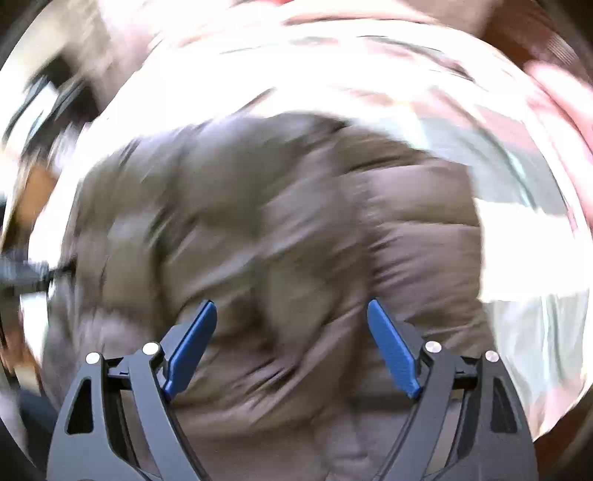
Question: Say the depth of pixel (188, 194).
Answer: About 19.3 centimeters.

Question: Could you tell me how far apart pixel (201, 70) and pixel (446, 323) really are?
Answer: About 93.2 centimeters.

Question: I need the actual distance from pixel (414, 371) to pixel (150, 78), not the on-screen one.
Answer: About 131.4 centimeters.

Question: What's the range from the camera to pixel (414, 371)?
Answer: About 6.1 centimeters.

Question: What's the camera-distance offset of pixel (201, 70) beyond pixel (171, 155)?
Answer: About 38.7 centimeters.

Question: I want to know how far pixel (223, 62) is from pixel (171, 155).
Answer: About 67.2 centimeters.

